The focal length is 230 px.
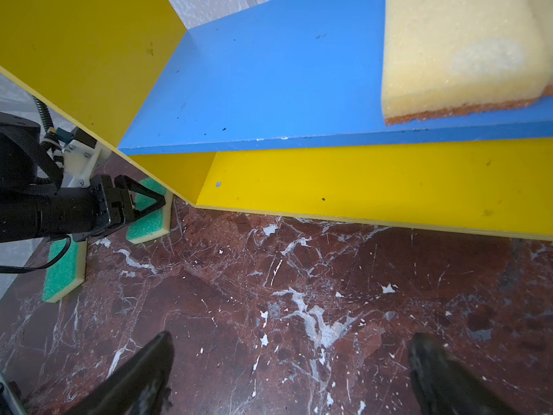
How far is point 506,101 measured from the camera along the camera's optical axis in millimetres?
111

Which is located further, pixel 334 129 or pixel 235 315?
pixel 235 315

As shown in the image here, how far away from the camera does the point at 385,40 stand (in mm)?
144

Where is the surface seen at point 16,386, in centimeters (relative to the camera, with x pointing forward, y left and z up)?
(37.6, 39.8, -25.7)

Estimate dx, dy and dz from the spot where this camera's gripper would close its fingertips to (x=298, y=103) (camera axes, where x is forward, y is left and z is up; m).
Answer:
(0.090, -0.014, 0.127)

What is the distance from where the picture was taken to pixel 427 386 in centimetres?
7.8

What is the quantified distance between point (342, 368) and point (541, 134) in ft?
0.721

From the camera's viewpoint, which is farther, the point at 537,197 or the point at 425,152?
the point at 425,152

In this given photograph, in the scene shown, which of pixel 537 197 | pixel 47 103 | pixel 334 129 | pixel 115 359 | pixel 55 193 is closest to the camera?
pixel 334 129

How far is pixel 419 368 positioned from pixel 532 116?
0.127m

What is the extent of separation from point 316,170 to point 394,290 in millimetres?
163

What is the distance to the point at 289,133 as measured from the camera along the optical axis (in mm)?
174

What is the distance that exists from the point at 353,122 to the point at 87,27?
28.0 cm

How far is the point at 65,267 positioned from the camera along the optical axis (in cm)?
43.5

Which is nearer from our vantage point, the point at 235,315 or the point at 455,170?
the point at 455,170

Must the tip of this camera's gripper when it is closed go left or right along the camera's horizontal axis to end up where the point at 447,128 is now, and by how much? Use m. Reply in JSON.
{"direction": "right", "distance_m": 0.093}

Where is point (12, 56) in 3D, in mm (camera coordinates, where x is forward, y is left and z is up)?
(202, 214, 115)

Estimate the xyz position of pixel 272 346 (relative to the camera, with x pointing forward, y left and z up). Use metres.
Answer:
(0.253, 0.003, -0.141)

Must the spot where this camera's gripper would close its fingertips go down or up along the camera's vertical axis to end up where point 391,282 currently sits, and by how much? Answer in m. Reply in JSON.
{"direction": "down", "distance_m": 0.020}

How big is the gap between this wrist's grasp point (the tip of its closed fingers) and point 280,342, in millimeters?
178

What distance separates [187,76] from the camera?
0.281 metres

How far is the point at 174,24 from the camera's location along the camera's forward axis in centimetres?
32.8

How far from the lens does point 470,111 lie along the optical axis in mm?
121

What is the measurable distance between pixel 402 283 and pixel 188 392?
0.261 m

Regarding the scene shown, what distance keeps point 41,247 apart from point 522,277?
80.5cm

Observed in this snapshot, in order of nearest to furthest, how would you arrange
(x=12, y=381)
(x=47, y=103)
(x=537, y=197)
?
(x=537, y=197)
(x=47, y=103)
(x=12, y=381)

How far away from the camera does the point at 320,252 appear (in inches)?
10.82
